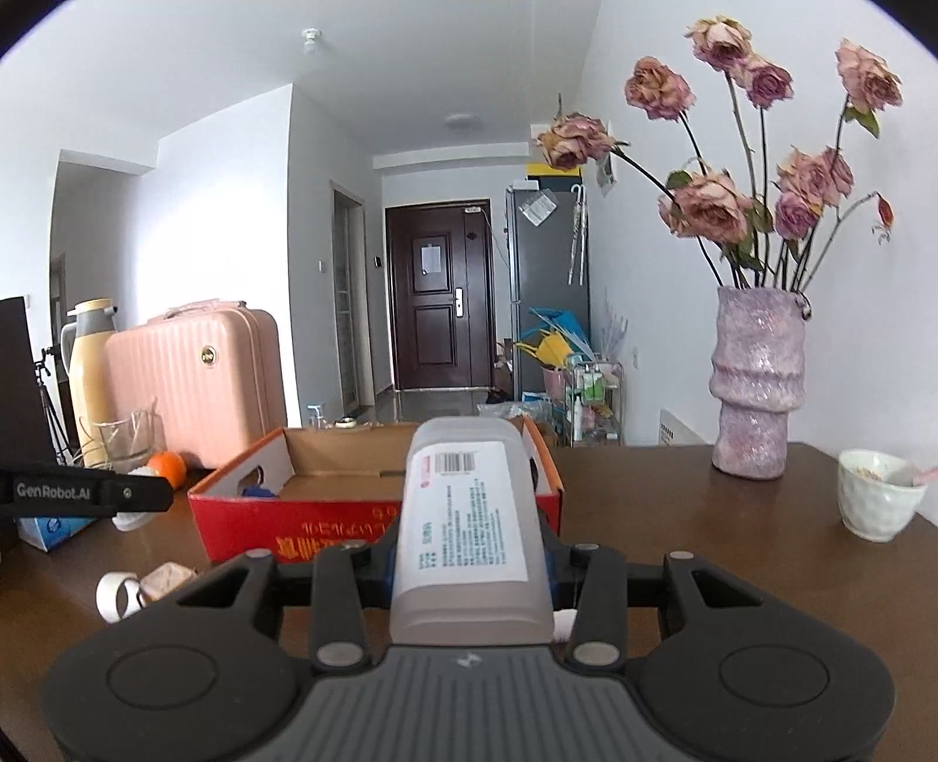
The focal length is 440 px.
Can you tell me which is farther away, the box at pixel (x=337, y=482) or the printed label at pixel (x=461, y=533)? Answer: The box.
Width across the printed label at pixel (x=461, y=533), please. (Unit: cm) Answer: 2.9 cm.
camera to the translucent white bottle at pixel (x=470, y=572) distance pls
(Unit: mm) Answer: 90 mm.
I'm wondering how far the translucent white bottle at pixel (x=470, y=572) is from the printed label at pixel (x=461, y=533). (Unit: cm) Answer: 1.2 cm.
